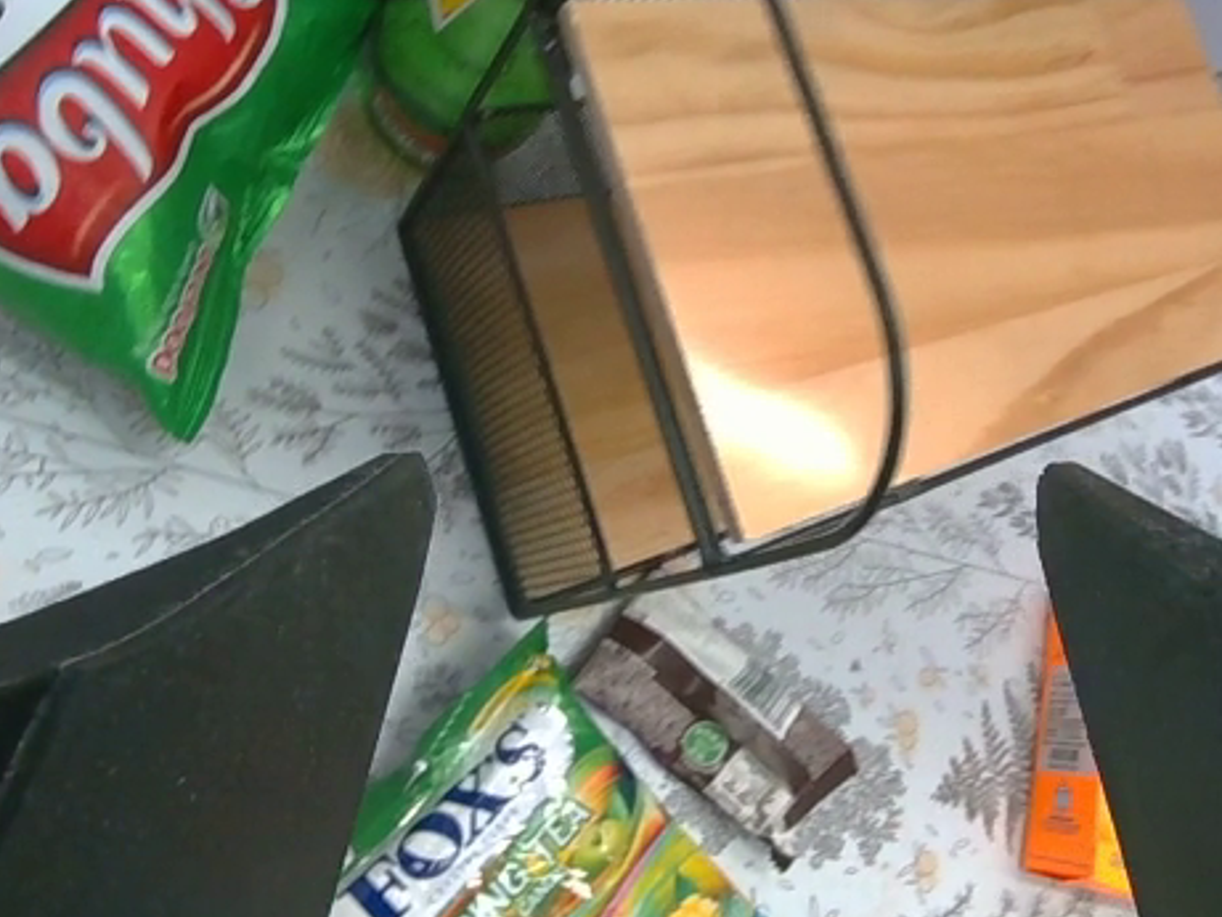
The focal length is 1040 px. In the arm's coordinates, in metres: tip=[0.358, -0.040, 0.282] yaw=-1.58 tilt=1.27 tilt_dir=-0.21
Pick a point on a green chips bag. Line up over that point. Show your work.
Green chips bag: pixel (128, 67)
Spot straight below the gripper: (334, 620)
Offset right in the picture ≈ -0.092 m
Offset up in the picture ≈ 0.144 m
Picture right, in the arm's axes = (cos(yaw), sin(yaw)) = (cos(-1.58), sin(-1.58)) = (-0.009, -1.000)
Picture up, in the arm's axes = (-sin(yaw), cos(yaw)) = (1.000, -0.009)
Move = offset right × picture right + offset up × picture up = -0.092 × (-0.009, -1.000) + 0.144 × (1.000, -0.009) = (0.145, 0.091) m
Target = tip + move = (0.358, -0.040) + (0.145, 0.091) = (0.503, 0.051) m
Distance to move = √(0.145² + 0.091²) = 0.171 m
Lined up before moving (within 0.02 m)? 0.171 ≥ 0.02, so no
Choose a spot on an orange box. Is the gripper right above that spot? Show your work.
Orange box: pixel (1069, 825)
Spot straight below the gripper: (334, 620)
Offset right in the picture ≈ 0.324 m
Offset up in the picture ≈ -0.078 m
Picture right, in the arm's axes = (cos(yaw), sin(yaw)) = (cos(-1.58), sin(-1.58)) = (-0.009, -1.000)
Picture up, in the arm's axes = (-sin(yaw), cos(yaw)) = (1.000, -0.009)
Move = offset right × picture right + offset up × picture up = 0.324 × (-0.009, -1.000) + (-0.078) × (1.000, -0.009) = (-0.081, -0.323) m
Target = tip + move = (0.358, -0.040) + (-0.081, -0.323) = (0.277, -0.363) m
Distance to move = √((-0.081)² + (-0.323)²) = 0.333 m
Lined up (within 0.02 m)? 0.333 ≥ 0.02, so no
